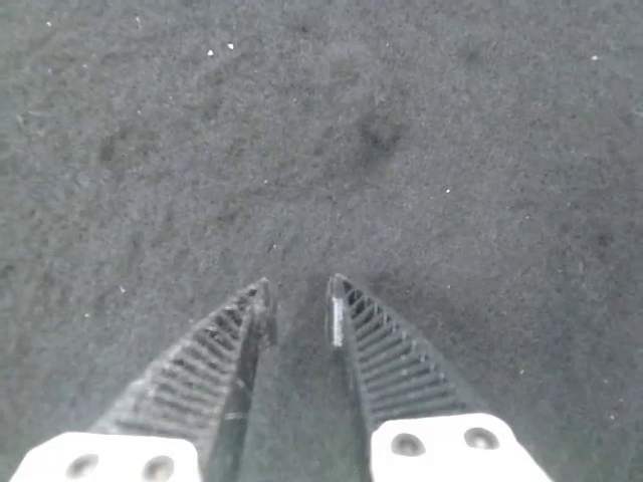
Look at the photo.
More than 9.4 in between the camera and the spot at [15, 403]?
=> nope
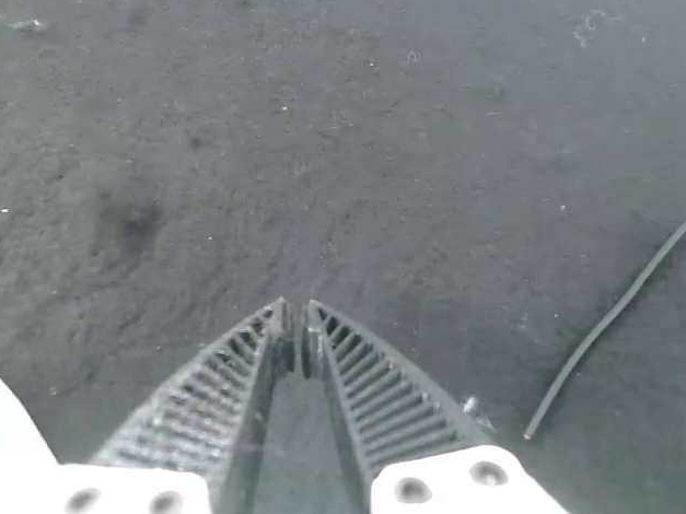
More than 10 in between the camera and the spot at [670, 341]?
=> nope
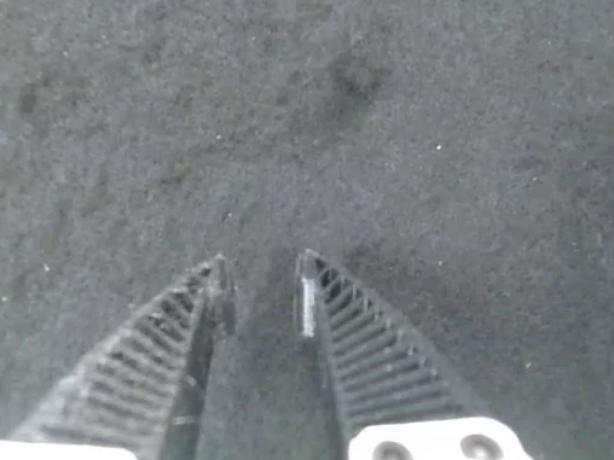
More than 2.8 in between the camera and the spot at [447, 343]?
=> yep
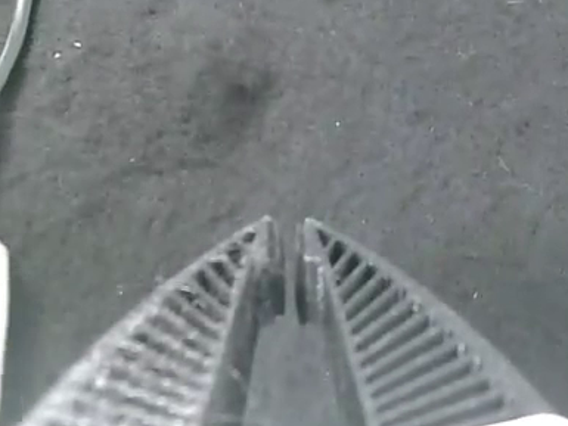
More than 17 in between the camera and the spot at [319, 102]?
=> nope
